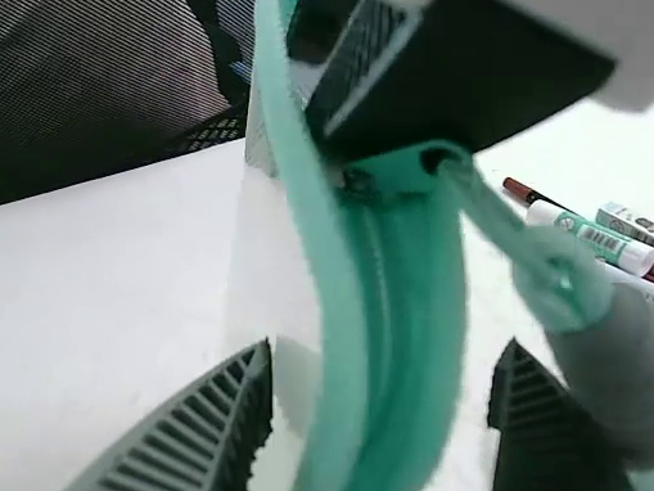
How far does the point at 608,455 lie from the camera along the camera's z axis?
8.8cm

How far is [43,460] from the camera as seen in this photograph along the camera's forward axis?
0.25 meters

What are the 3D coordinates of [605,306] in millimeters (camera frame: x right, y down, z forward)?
(38, 8, 83)

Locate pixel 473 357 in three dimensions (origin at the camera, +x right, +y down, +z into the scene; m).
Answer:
(0.071, 0.054, 0.289)

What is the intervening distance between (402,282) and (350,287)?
13mm

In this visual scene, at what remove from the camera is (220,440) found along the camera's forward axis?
0.09m

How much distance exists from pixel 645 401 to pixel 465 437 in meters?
0.18

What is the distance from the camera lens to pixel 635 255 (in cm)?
29.5

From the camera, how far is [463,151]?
90 millimetres

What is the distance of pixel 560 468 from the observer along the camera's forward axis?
8.6 cm

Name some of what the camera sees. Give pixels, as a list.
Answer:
- pouch (371,320)

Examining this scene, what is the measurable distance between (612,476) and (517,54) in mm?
59

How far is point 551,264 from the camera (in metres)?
0.08

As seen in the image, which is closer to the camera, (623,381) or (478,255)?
(623,381)

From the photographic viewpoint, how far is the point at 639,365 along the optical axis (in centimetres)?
8.6
